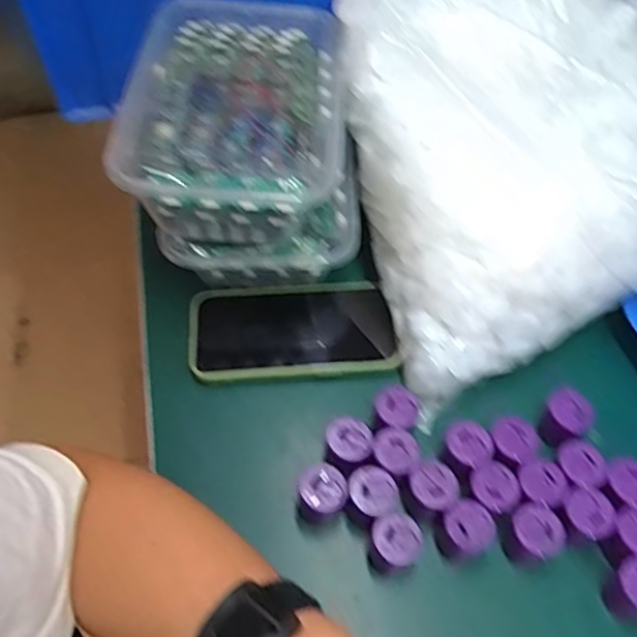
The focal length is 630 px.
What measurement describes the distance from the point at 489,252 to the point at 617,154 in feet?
0.377

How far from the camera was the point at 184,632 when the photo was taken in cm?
28.7

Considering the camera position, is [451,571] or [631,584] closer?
[631,584]

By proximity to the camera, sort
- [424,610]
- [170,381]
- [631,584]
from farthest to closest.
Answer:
[170,381], [424,610], [631,584]

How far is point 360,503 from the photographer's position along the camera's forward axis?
1.210 ft

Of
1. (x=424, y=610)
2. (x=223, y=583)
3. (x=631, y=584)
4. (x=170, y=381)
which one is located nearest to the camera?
(x=223, y=583)

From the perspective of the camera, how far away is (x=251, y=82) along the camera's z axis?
449 millimetres

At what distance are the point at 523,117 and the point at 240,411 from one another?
0.924 ft

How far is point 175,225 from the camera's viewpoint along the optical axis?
421mm

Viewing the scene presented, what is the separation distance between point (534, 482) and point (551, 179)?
202 mm

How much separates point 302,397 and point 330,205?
0.460ft

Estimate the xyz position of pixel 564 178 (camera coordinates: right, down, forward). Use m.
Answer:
(0.168, -0.096, 0.428)

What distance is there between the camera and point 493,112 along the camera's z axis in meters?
0.420

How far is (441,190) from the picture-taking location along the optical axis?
1.344 ft

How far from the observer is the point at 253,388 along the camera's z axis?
0.448 metres

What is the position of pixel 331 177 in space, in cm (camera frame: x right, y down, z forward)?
(0.8, -8.7, 38.6)

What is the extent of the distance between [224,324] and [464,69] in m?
0.256

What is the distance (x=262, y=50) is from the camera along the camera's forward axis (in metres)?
0.472

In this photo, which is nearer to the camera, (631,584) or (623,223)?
(631,584)

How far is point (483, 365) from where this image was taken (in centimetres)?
42.9

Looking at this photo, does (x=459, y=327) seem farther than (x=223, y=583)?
Yes

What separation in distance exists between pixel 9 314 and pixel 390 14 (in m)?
1.368

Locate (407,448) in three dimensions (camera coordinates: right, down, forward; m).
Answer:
(0.056, 0.081, 0.391)
